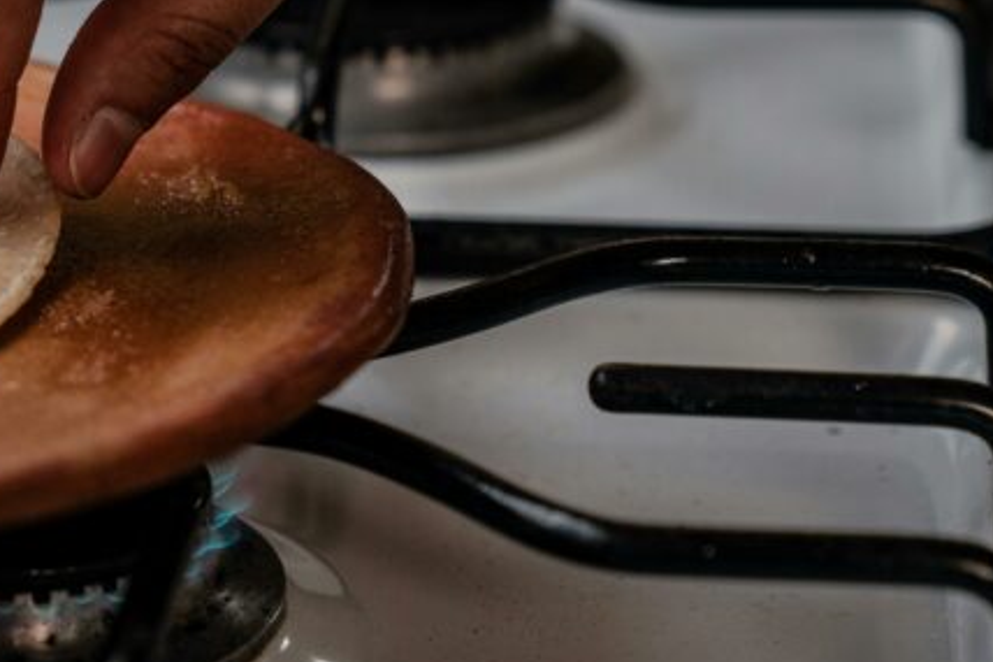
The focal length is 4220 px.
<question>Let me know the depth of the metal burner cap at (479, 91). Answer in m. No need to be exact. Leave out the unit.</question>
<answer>0.80</answer>
